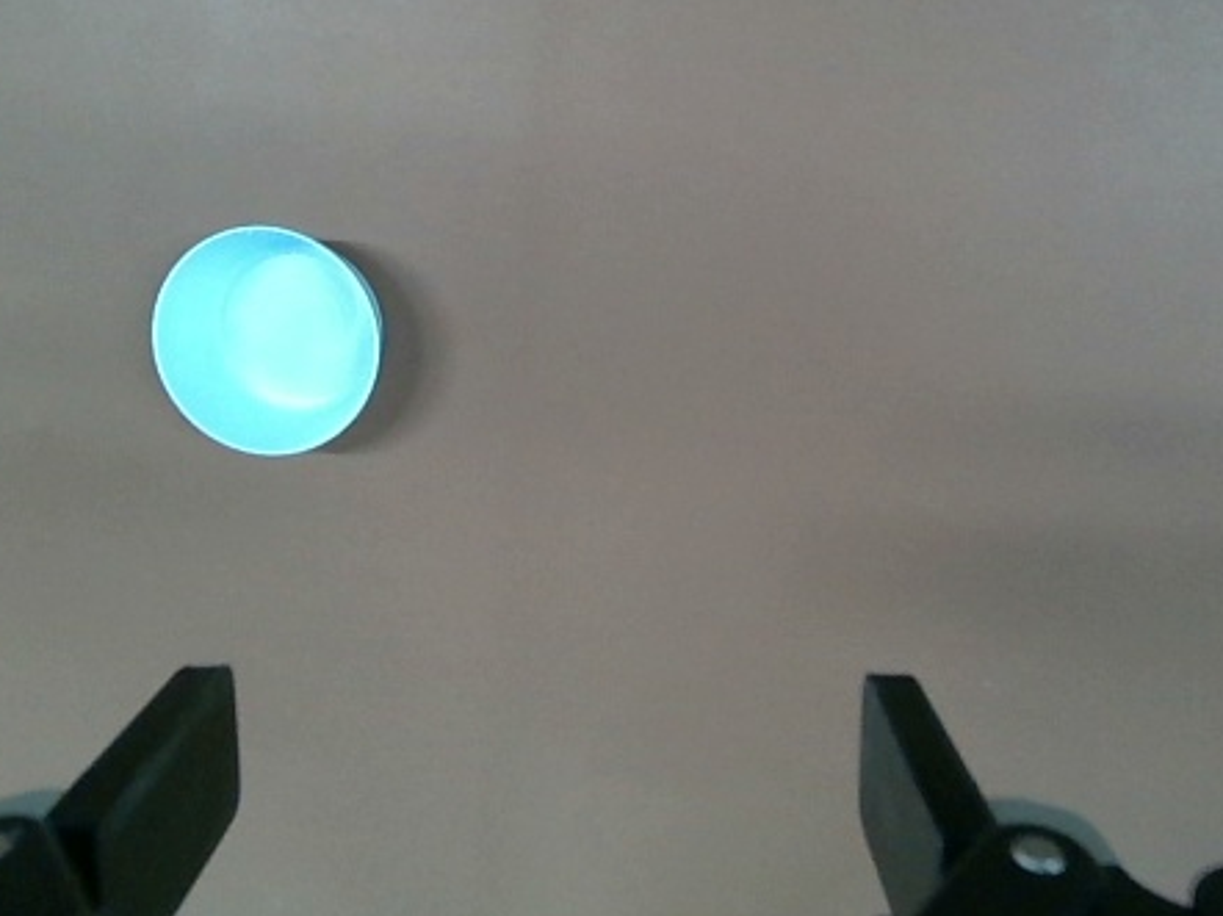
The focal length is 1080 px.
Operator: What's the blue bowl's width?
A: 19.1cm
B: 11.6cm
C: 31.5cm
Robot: B
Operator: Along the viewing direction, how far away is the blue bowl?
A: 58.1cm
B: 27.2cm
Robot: A
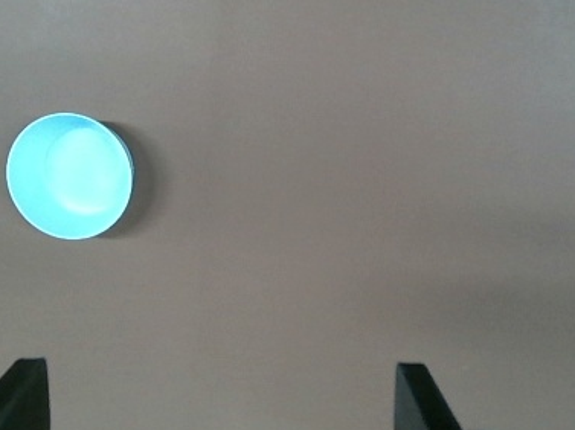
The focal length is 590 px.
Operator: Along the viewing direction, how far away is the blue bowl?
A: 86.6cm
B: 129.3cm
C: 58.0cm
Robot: C
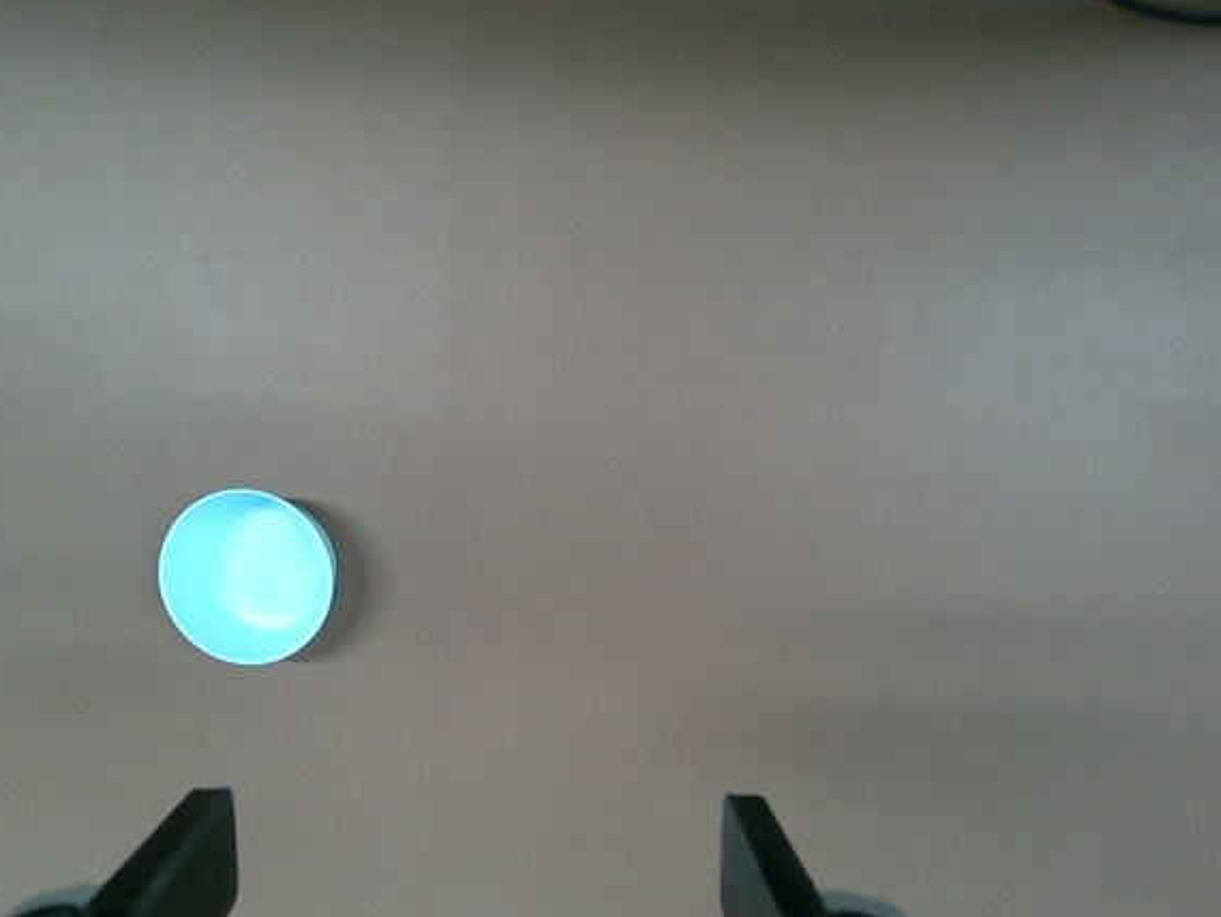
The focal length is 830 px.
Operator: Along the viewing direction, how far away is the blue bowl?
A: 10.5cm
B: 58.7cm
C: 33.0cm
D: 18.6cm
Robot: B
